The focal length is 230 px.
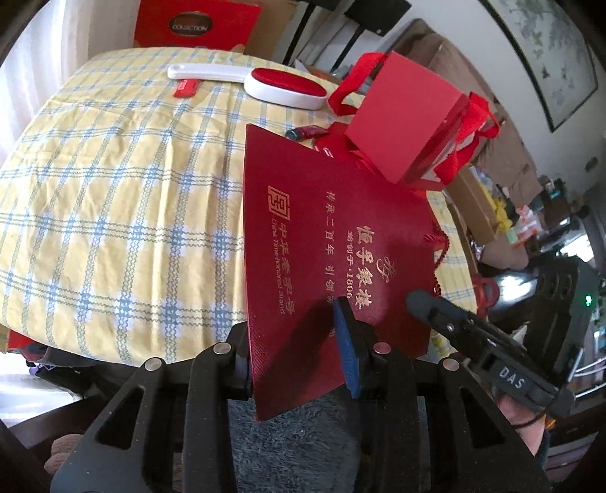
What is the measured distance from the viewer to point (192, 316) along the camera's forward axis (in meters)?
0.12

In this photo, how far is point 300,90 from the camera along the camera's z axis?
23.1cm

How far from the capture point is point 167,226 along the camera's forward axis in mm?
132

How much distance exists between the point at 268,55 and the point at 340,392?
0.81m

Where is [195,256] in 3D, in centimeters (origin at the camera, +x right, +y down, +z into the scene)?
(-6.4, 0.7, 13.2)

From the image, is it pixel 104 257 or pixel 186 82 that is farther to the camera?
pixel 186 82

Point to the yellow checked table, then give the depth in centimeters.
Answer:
(113, 190), 12.4 centimeters

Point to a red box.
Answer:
(193, 24)

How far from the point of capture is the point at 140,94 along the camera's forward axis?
6.55 inches

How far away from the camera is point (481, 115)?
13.4 centimetres

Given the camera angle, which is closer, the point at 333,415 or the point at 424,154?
the point at 333,415

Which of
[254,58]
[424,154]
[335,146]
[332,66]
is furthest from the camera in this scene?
[332,66]

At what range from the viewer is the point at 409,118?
0.597 feet

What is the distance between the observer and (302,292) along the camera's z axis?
0.357 feet

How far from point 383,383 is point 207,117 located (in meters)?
0.24

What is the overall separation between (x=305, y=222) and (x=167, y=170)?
0.368 feet

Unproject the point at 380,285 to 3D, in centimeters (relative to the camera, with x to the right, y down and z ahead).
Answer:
(5.4, 2.8, 14.9)

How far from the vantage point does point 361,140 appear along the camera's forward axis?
23.8 cm
